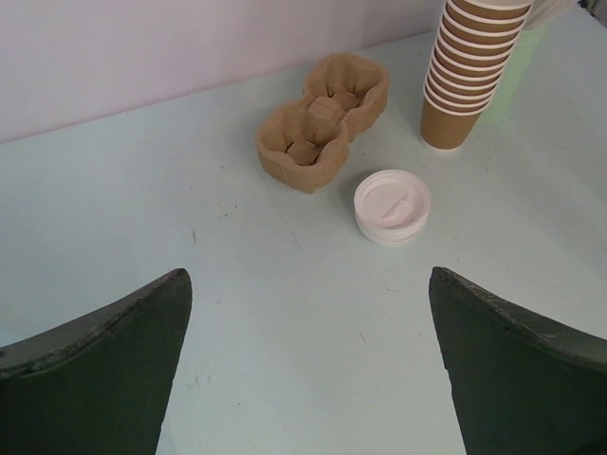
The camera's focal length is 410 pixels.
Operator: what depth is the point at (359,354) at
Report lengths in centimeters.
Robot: Roughly 45 cm
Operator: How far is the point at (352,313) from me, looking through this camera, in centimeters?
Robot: Roughly 48 cm
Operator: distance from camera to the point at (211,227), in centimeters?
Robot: Roughly 55 cm
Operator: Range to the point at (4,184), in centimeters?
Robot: Roughly 60 cm
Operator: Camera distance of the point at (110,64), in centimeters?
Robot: Roughly 59 cm
